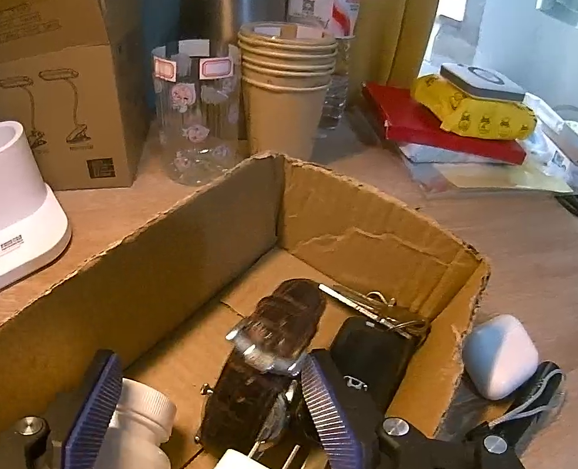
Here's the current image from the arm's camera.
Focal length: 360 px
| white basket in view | False |
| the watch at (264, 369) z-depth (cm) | 10.5 |
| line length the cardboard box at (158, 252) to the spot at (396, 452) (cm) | 11.8 |
